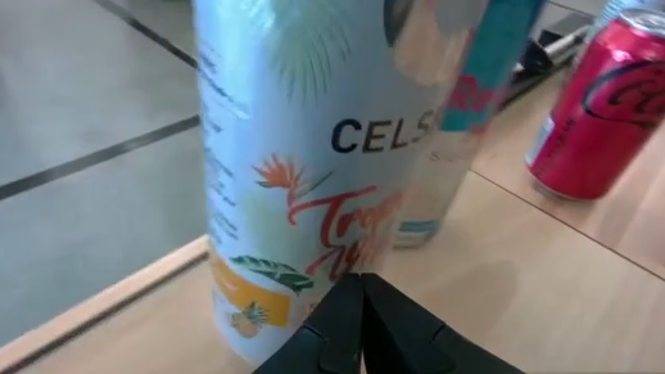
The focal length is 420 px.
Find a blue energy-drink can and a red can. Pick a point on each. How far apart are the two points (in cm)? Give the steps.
Blue energy-drink can: at (493, 77), depth ≈ 13.7 cm
Red can: at (636, 76), depth ≈ 25.0 cm
Gap in the image plane ≈ 14.0 cm
Depth gap = 25.0 - 13.7 = 11.3 cm
Straight-line distance = √(gap in the image plane² + depth gap²) = √(14.0² + 11.3²) = 18.0 cm
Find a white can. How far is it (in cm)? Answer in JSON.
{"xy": [330, 58], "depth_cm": 6.9}
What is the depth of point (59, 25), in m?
2.426
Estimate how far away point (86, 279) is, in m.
1.222
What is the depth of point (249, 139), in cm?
8.3
